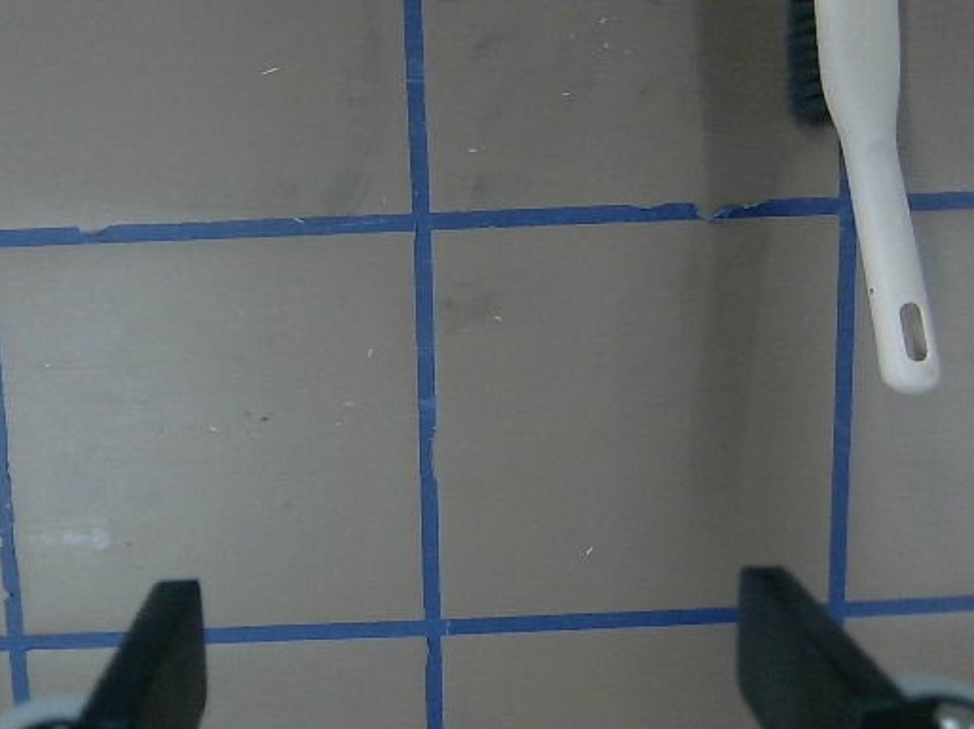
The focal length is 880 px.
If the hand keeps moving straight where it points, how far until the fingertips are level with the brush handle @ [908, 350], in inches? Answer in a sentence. The approach-axis offset between the TCP and the brush handle @ [908, 350] is 10.2 inches.
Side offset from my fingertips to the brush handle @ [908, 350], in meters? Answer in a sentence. The side offset from the fingertips to the brush handle @ [908, 350] works out to 0.227 meters to the right.
